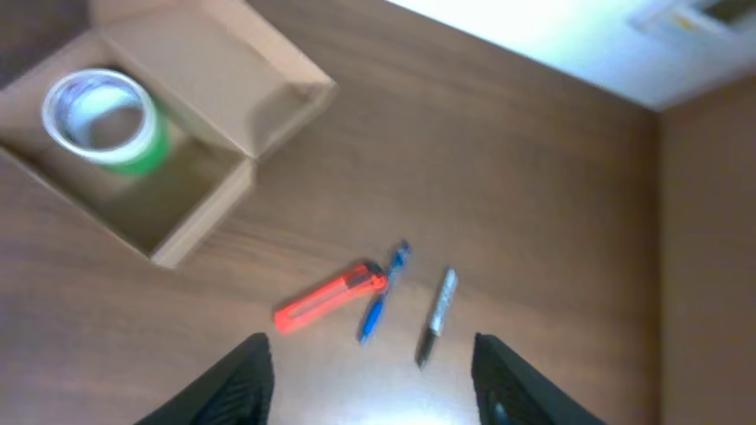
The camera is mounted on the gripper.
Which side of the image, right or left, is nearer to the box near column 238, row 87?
left

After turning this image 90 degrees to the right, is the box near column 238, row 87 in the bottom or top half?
top

